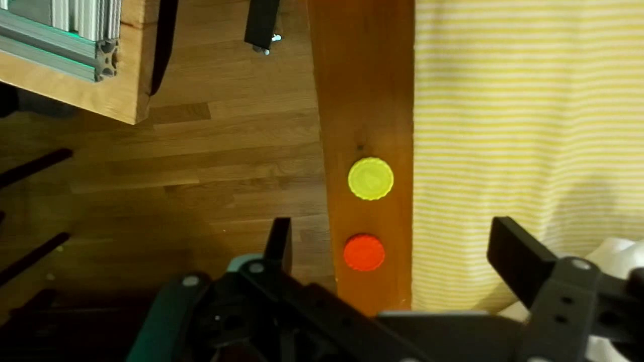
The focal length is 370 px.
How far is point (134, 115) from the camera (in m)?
0.387
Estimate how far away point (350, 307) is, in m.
0.090
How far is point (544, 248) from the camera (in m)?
0.128
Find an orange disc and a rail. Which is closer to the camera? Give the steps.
Orange disc: pixel (364, 253), depth ≈ 29.2 cm
Rail: pixel (364, 90), depth ≈ 24.0 cm
Comparison: 24.0 < 29.2
Answer: rail
